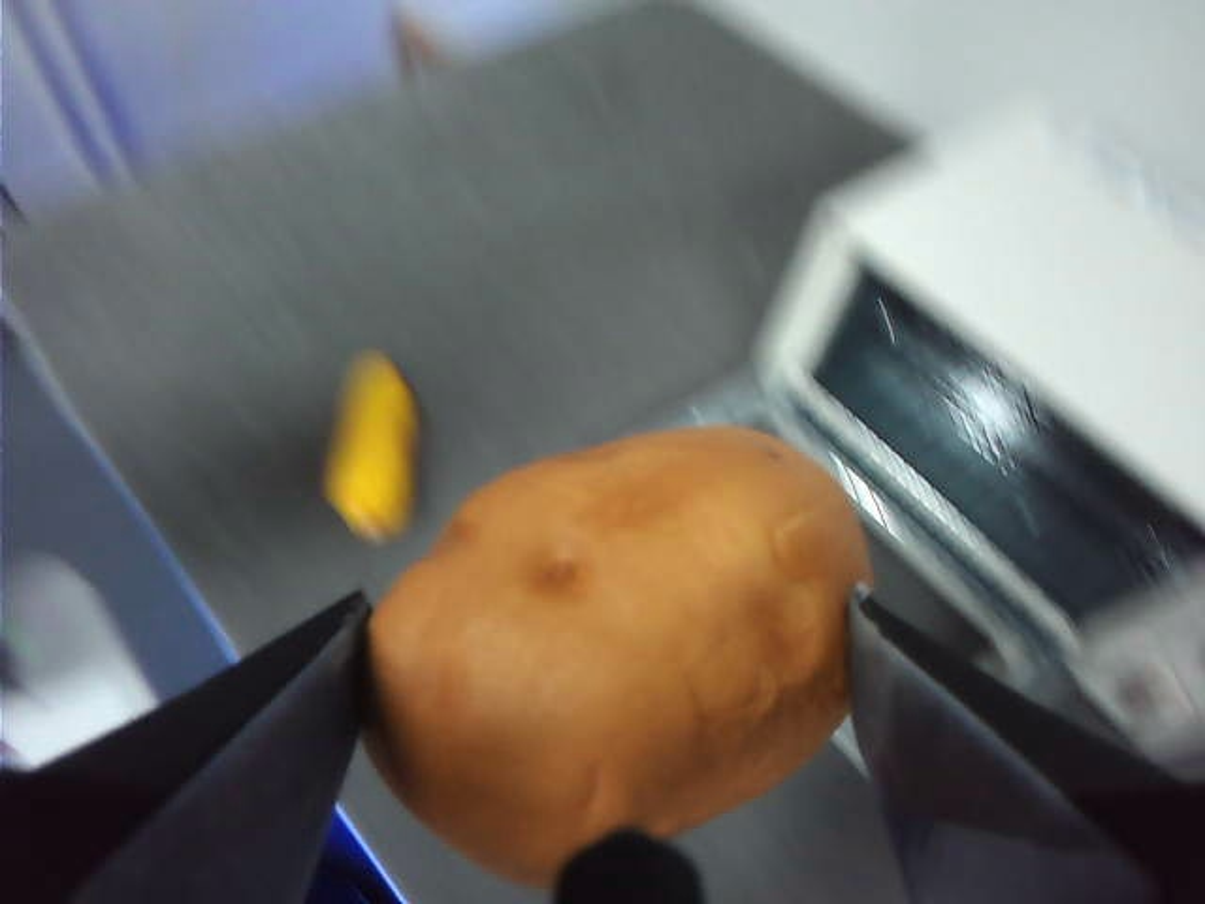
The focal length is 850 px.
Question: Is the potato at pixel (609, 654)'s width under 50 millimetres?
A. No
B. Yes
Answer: A

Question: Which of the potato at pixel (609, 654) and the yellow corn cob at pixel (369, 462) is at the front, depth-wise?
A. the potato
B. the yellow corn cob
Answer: A

